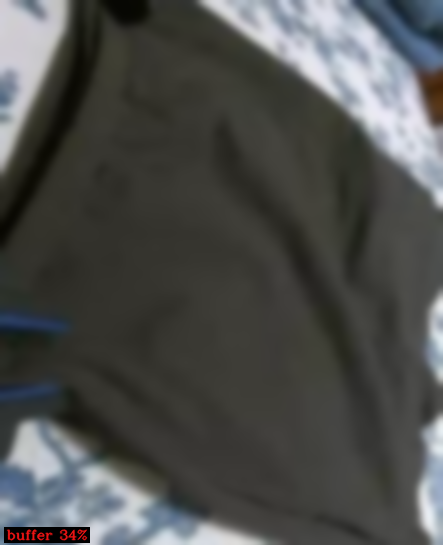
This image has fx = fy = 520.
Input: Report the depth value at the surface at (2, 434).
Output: roughly 3.4 inches
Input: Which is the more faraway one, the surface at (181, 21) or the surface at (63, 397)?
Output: the surface at (181, 21)
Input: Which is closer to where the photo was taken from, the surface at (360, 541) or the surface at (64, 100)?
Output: the surface at (64, 100)
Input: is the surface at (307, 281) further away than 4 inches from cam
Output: yes
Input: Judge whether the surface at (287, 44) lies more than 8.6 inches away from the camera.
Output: yes
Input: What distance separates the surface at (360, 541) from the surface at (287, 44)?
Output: roughly 11.2 inches
